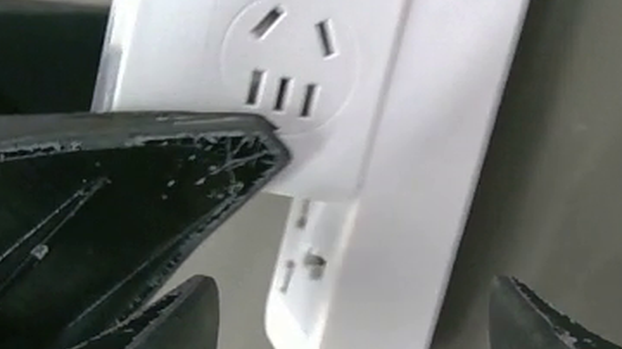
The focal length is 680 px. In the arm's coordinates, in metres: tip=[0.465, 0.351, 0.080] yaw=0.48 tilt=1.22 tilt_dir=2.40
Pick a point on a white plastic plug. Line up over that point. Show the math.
White plastic plug: at (253, 11)
Going straight down, the gripper lands at: (491, 300)
Gap right in the picture ~ -0.001 m
Gap up in the picture ~ 0.056 m
Picture right, in the arm's axes = (cos(yaw), sin(yaw)) = (cos(0.48), sin(0.48)) = (0.887, 0.462)
Picture up, in the arm's axes = (-sin(yaw), cos(yaw)) = (-0.462, 0.887)
Move = gap right * picture right + gap up * picture up = -0.001 * (0.887, 0.462) + 0.056 * (-0.462, 0.887) = (-0.027, 0.049) m
Goal = tip + move = (0.465, 0.351) + (-0.027, 0.049) = (0.438, 0.400) m
Distance to move = sqrt((-0.027)**2 + 0.049**2) = 0.056 m
Lined up before the move (within 0.02 m)? 0.056 >= 0.02, so no
